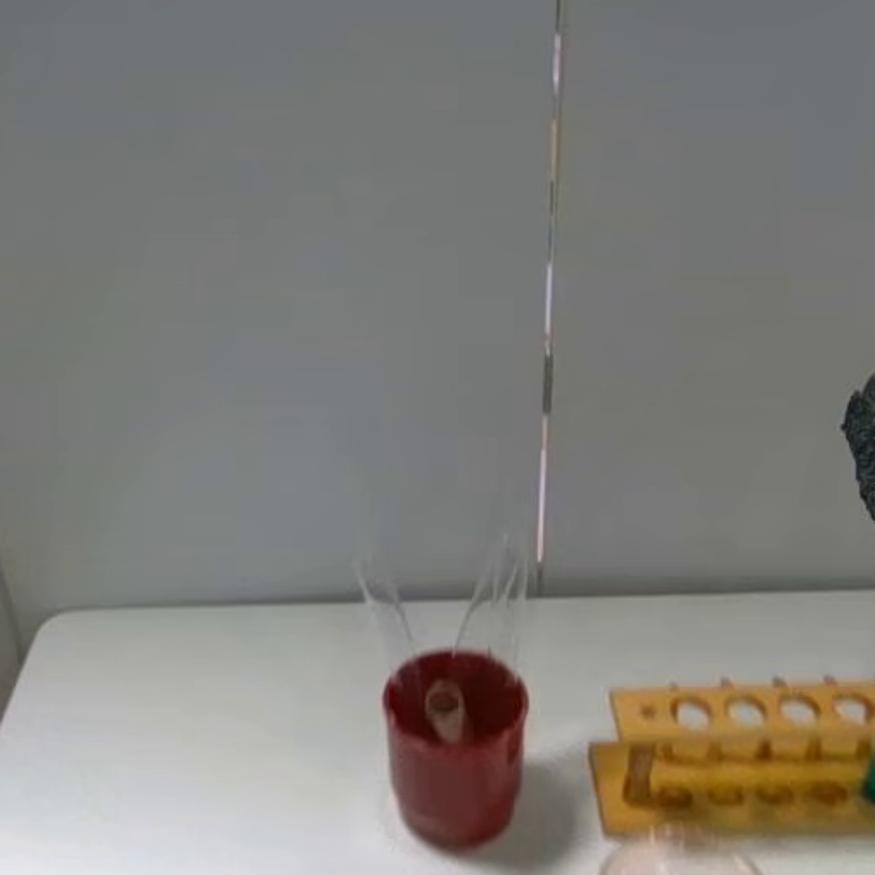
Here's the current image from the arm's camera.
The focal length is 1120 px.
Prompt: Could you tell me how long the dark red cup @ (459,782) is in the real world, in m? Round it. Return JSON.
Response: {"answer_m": 0.11}

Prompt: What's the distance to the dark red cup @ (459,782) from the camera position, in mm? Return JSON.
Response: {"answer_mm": 613}

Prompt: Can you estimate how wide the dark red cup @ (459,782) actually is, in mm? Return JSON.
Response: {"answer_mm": 73}

